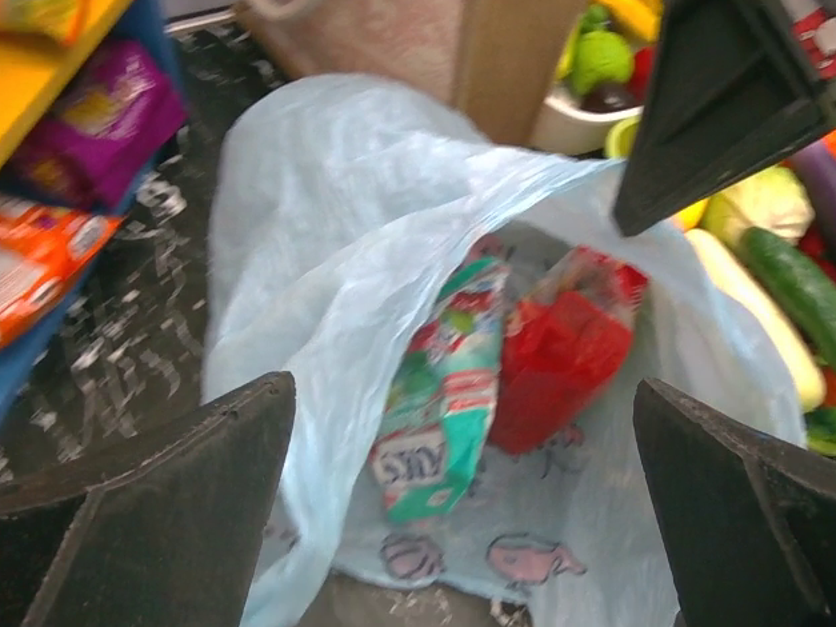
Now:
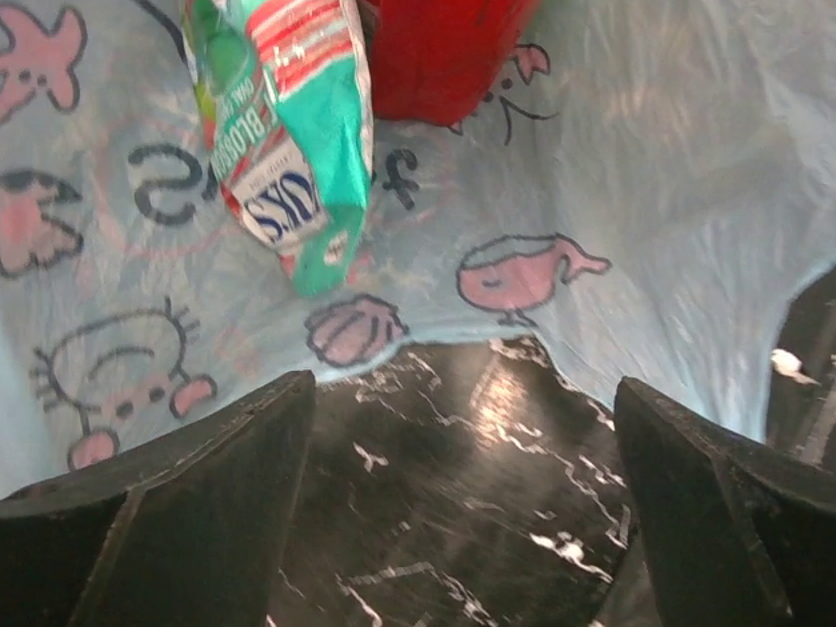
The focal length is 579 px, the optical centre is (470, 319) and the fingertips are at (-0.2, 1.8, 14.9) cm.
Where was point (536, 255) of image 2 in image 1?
[542, 552]
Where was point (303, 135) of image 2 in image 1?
[452, 433]
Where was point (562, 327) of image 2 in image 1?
[546, 602]
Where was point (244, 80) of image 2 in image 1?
[425, 395]
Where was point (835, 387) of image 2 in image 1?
out of view
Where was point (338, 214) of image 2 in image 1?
[453, 478]
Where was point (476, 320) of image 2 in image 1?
[492, 580]
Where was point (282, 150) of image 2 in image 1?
[428, 435]
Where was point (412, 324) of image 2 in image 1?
[449, 568]
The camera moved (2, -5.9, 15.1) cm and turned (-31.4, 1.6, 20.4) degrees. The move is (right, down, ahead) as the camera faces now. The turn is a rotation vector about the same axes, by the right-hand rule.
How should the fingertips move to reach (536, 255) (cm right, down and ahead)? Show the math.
Same point in image 1: (542, 552)
Lens distortion: small
Without the rotation = (542, 552) rotated by (31.4, -1.6, -20.4) degrees = (540, 194)
Disparity in y = 194 - 255 = -61 px
Pixels from centre = 194 - 319 = -125 px
Depth = (focal length * move down - pixels from centre * move ahead) / disparity = (579 * (-5.9) - (-125) * 15.1) / (-61) = (-3416.1 - (-1887.5)) / (-61) = -1528.6 / (-61) = 25.1 cm
Right of the camera = (x - centre x) * depth / focal length = (536 - 470) * 25.1 / 579 = 2.9 cm
Down from the camera = (y - centre y) * depth / focal length = (255 - 319) * 25.1 / 579 = -2.8 cm
From the fingertips = (right, down, depth) - fingertips = (2.9, -2.8, 25.1) - (-0.2, 1.8, 14.9) = (3.1, -4.6, 10.2) cm
Between the fingers? no
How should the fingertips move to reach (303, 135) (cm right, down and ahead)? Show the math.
Same point in image 1: (452, 433)
Lens distortion: small
Without the rotation = (452, 433) rotated by (31.4, -1.6, -20.4) degrees = (418, 115)
Disparity in x = 418 - 303 = 115 px
Pixels from centre = 418 - 470 = -52 px
Depth = (focal length * move right - pixels from centre * move ahead) / disparity = (579 * 2 - (-52) * 15.1) / 115 = (1158 - (-785.2)) / 115 = 1943.2 / 115 = 16.9 cm
Right of the camera = (x - centre x) * depth / focal length = (303 - 470) * 16.9 / 579 = -4.9 cm
Down from the camera = (y - centre y) * depth / focal length = (135 - 319) * 16.9 / 579 = -5.4 cm
From the fingertips = (right, down, depth) - fingertips = (-4.9, -5.4, 16.9) - (-0.2, 1.8, 14.9) = (-4.7, -7.2, 2.0) cm
Between the fingers? no
